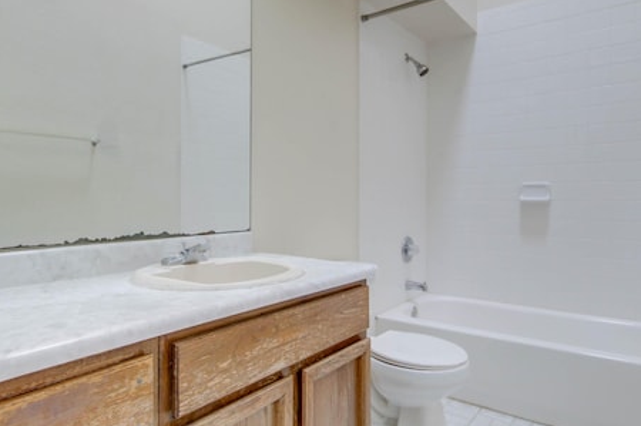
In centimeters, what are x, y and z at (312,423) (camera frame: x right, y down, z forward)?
(-2, 52, 109)

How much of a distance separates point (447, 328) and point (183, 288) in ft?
5.80

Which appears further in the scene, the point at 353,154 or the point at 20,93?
the point at 353,154

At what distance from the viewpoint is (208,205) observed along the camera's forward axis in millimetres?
1488

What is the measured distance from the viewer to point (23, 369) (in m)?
0.55

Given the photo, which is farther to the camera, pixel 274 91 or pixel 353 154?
pixel 353 154

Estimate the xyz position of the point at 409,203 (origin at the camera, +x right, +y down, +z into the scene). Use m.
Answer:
(0.58, -0.07, 2.82)

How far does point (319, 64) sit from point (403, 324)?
1.47 metres

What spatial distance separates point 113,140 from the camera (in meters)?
1.20

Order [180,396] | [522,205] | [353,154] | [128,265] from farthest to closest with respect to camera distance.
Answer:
1. [522,205]
2. [353,154]
3. [128,265]
4. [180,396]

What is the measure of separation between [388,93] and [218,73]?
131 centimetres

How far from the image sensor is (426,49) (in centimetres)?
298

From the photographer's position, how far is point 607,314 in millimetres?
2505

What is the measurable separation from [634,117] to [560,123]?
35 centimetres

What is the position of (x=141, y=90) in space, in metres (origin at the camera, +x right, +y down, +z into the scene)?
(-0.56, -0.38, 1.27)

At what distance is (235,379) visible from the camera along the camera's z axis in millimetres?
880

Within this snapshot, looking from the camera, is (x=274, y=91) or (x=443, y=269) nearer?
(x=274, y=91)

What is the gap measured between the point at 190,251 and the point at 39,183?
0.44 metres

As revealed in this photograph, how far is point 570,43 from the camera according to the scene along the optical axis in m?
2.52

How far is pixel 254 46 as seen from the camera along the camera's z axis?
164 centimetres

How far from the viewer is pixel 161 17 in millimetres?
1327

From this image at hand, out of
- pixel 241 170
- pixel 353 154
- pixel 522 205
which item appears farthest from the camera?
pixel 522 205

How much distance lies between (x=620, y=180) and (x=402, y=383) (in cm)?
174
